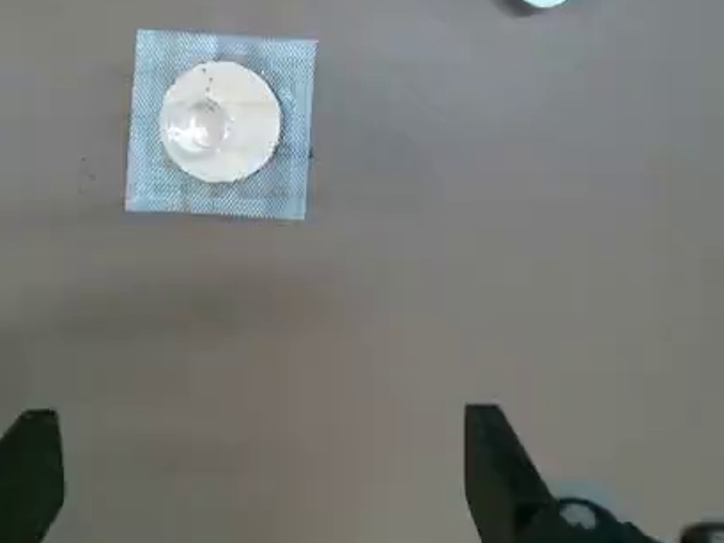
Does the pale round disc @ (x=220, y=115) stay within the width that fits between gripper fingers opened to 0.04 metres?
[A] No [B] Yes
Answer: A
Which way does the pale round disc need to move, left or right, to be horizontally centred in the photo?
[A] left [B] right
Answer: B
